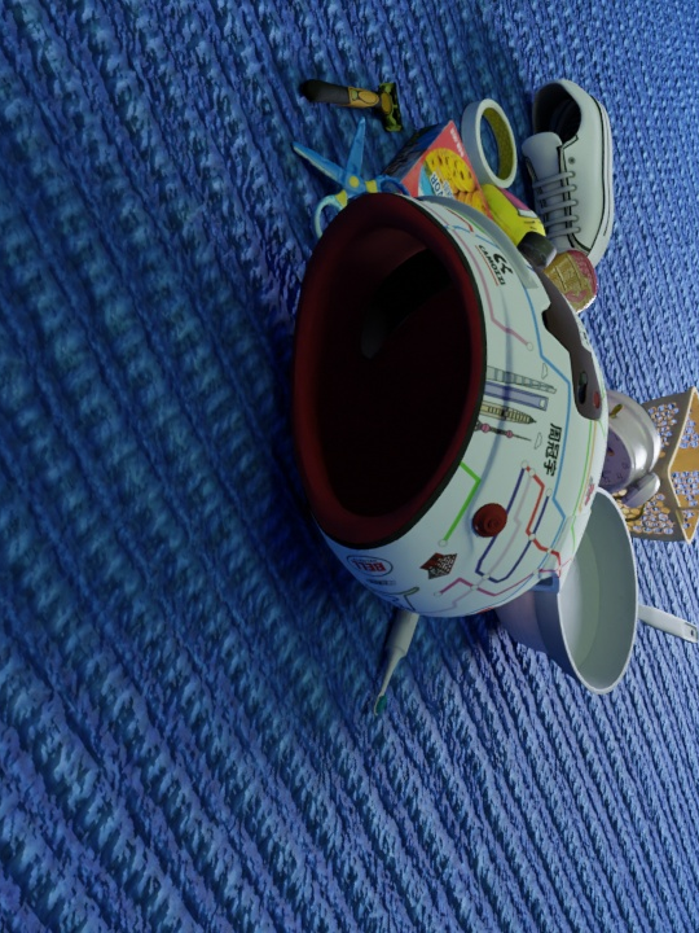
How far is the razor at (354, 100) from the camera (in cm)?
103.9
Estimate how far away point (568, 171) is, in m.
1.31
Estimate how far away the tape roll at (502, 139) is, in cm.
126.6
